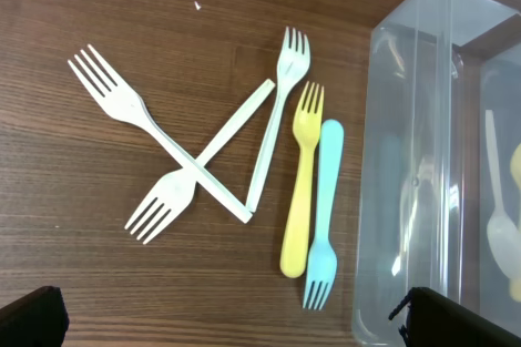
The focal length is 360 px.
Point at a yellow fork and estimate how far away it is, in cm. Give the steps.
Location: (307, 116)
Opposite edges: (291, 277), (311, 83)
Size in pixels = sqrt((311 - 291)^2 + (277 - 83)^2) = 195 px
Real size ≈ 16.5 cm
Depth = focal length * real size / size in pixels = 360 * 16.5 / 195 = 30.5 cm
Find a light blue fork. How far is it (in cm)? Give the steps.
Location: (322, 268)
Opposite edges: (317, 309), (336, 121)
Size in pixels = sqrt((336 - 317)^2 + (309 - 121)^2) = 189 px
Real size ≈ 15.7 cm
Depth = focal length * real size / size in pixels = 360 * 15.7 / 189 = 29.9 cm
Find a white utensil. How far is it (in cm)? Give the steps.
Location: (295, 58)
Opposite edges: (260, 197), (301, 32)
Size in pixels = sqrt((301 - 260)^2 + (197 - 32)^2) = 170 px
Real size ≈ 14.9 cm
Depth = focal length * real size / size in pixels = 360 * 14.9 / 170 = 31.6 cm
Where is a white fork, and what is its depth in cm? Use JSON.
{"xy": [120, 102], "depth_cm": 26.4}
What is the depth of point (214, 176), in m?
0.279
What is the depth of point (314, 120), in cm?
30.4
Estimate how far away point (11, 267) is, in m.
0.231
